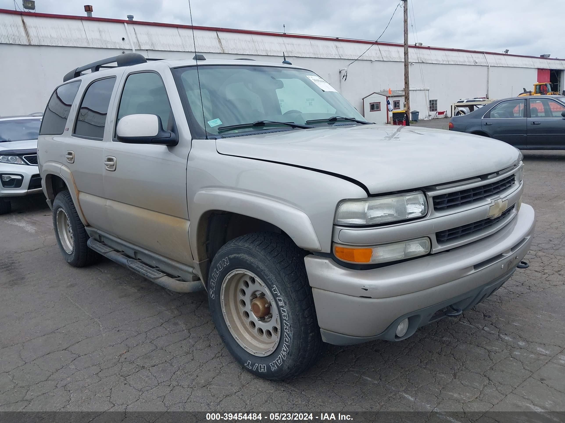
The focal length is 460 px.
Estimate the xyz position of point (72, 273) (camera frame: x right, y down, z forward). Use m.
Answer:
(-2.26, 0.67, 4.95)

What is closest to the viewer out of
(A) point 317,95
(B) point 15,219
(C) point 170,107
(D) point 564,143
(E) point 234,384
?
(E) point 234,384

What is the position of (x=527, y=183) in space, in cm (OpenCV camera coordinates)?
(445, -50, 838)

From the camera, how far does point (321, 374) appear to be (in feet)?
9.17

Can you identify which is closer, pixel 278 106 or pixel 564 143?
pixel 278 106

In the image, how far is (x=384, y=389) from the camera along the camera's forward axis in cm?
262

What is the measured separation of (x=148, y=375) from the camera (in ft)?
9.51

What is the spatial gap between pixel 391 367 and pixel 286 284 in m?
0.97

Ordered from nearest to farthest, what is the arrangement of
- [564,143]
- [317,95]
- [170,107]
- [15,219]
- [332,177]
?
[332,177], [170,107], [317,95], [15,219], [564,143]

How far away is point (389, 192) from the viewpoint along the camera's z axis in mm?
2176

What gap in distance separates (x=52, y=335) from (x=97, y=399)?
43.1 inches

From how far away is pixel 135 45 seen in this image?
21.0 m

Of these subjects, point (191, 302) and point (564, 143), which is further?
point (564, 143)

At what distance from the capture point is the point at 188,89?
3.22 metres

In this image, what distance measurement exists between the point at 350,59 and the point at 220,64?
29.8 m

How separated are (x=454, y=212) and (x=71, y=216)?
3914 millimetres

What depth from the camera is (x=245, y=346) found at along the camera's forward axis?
9.32 ft

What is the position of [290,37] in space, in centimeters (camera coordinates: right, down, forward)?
(50, -1036, 2739)

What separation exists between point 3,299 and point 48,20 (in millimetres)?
18437

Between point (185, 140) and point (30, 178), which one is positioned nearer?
point (185, 140)

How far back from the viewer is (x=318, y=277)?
7.37 feet

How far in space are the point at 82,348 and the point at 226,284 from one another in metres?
1.28

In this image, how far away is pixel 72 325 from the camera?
12.1ft
